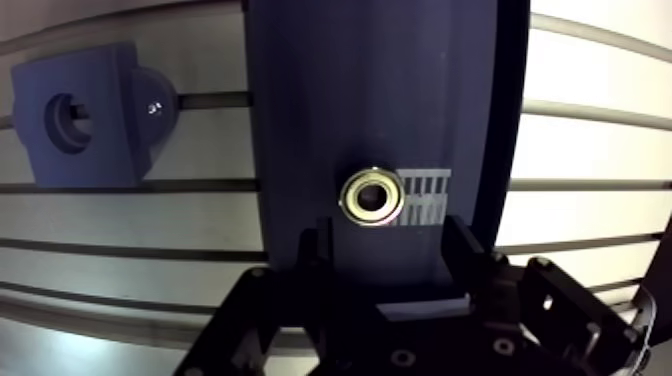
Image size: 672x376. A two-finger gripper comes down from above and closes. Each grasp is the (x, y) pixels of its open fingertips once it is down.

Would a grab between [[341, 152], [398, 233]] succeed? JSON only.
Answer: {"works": true}

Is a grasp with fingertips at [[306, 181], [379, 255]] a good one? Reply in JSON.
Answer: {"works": false, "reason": "slips"}

